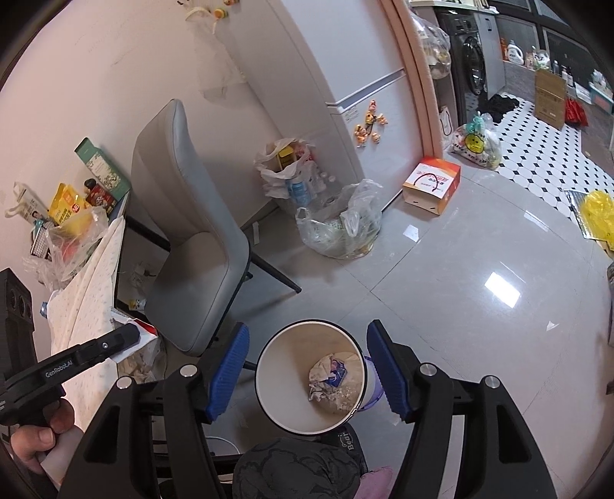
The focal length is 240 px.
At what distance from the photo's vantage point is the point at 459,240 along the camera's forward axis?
83.7cm

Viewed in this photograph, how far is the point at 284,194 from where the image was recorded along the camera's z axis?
1038 mm

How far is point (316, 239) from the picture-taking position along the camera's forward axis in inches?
37.35

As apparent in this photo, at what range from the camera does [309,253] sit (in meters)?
1.131

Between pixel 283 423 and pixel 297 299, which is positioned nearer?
pixel 283 423

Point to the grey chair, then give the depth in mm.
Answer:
(191, 245), 807 mm

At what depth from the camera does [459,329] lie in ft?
2.230

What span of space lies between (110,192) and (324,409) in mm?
1166

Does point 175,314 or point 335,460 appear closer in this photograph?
point 335,460

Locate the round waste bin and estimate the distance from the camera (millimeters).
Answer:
(269, 383), 485 millimeters

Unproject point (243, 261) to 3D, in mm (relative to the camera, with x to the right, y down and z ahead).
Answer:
(-190, -5, 686)

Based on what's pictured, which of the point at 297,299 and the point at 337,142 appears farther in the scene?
the point at 297,299

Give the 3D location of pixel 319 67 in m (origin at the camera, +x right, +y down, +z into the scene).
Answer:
(0.036, -0.585, 0.525)

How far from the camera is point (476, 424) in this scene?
5.3cm

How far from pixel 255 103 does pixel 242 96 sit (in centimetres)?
8.0

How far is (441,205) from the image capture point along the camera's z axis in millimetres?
896

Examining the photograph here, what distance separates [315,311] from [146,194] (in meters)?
0.821

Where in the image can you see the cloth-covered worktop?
(88, 276)

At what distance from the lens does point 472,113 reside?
101.5 cm

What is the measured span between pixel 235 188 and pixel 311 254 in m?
0.541
